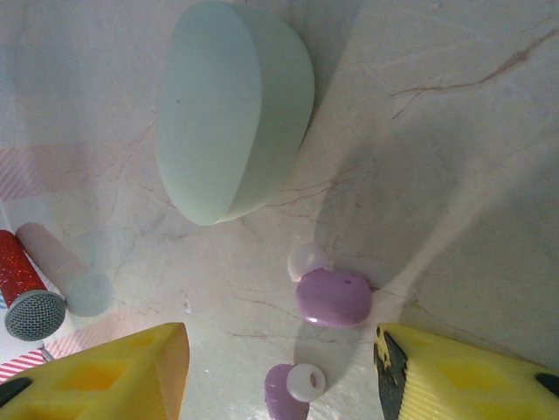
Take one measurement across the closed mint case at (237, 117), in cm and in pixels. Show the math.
Real span ≈ 4.2 cm
Edges: (159, 104), (307, 130)
Span in pixels = sqrt((307 - 159)^2 + (130 - 104)^2) = 150 px
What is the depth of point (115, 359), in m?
0.070
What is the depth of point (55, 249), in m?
0.342
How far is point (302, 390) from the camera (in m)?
0.110
